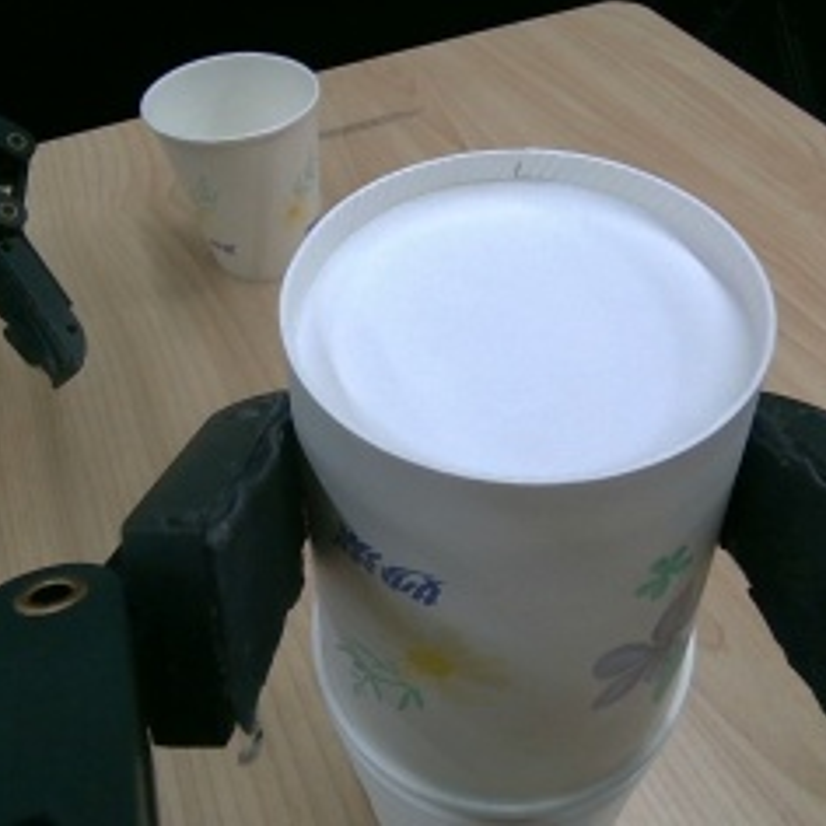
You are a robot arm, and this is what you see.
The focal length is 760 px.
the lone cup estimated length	4 inches
